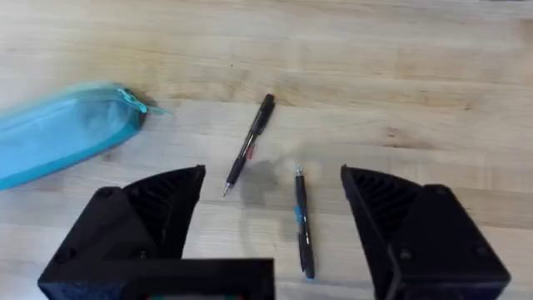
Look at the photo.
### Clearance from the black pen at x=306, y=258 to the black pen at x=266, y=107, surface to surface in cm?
6.0

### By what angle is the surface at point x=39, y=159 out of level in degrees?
67

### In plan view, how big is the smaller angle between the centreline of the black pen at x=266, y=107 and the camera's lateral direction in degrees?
64

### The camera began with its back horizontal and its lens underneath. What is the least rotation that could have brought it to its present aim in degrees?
5

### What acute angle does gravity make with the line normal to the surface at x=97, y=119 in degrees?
70

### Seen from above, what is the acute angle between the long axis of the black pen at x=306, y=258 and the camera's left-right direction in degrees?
84

